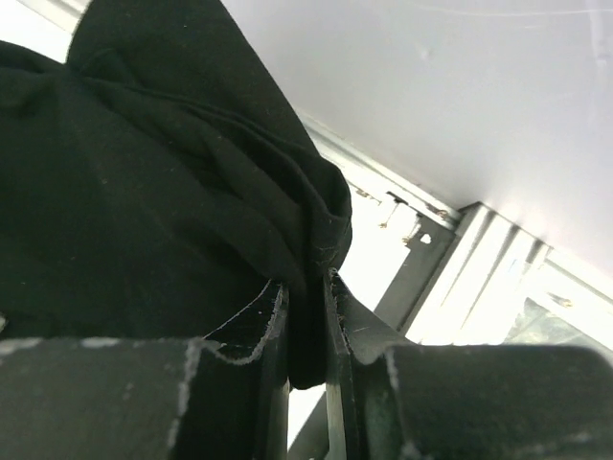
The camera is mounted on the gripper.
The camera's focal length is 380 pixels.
Which is closer to where the photo was taken from, point [538, 340] or point [220, 105]?
A) point [538, 340]
B) point [220, 105]
B) point [220, 105]
Which is closer to where the photo was taken from, point [46, 166] or point [375, 49]?
A) point [375, 49]
B) point [46, 166]
B) point [46, 166]
Which is closer to where the photo was taken from, point [206, 301] or point [43, 241]?
A) point [43, 241]
B) point [206, 301]
B) point [206, 301]
Tell me the distance from the viewpoint to point [355, 103].
A) 791 mm
B) 360 mm
C) 164 mm
B) 360 mm
